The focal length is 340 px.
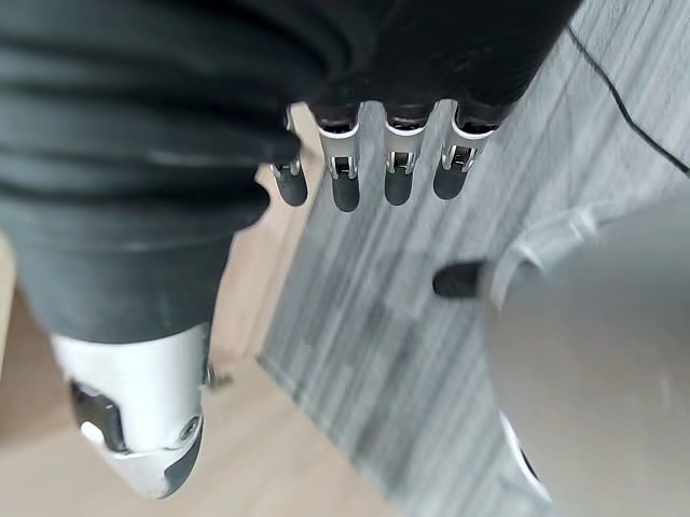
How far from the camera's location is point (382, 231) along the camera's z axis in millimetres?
650

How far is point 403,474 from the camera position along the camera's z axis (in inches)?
26.49

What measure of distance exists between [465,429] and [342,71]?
689 mm

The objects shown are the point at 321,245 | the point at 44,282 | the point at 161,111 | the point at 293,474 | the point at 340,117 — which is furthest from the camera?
the point at 321,245

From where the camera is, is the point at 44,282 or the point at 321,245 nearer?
the point at 44,282

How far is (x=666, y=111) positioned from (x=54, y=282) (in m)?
0.73

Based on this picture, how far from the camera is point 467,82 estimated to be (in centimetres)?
7.7

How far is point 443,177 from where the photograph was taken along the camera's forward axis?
0.16 m

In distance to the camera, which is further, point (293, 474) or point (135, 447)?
point (293, 474)

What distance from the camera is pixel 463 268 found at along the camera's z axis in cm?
59.1

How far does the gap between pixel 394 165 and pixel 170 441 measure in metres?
0.14

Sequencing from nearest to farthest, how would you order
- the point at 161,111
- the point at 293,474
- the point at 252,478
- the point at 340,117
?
the point at 161,111
the point at 340,117
the point at 252,478
the point at 293,474

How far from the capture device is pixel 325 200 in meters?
0.69

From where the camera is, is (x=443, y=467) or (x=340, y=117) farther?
(x=443, y=467)

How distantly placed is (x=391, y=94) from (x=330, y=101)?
0.66 inches

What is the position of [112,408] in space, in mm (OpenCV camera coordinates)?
(-56, 35, 88)

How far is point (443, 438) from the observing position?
640 millimetres

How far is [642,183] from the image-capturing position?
50.5 centimetres

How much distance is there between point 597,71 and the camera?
1.674 feet

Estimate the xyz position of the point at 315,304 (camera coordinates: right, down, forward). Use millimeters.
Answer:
(-29, 64, 713)

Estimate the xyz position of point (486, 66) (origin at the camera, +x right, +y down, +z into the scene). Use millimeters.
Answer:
(33, -43, 71)

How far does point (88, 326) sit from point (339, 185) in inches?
4.87

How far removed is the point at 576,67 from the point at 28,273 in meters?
0.70
